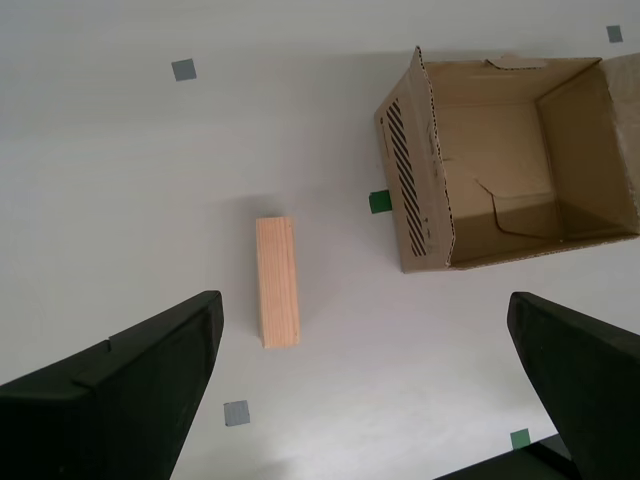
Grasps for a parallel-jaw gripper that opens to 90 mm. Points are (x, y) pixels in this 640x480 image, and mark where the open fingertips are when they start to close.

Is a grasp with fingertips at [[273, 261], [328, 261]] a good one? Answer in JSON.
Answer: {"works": false, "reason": "finger_hits_object"}

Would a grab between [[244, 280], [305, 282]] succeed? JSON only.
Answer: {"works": true}

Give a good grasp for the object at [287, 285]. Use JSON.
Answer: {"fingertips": [[246, 283], [303, 279]]}

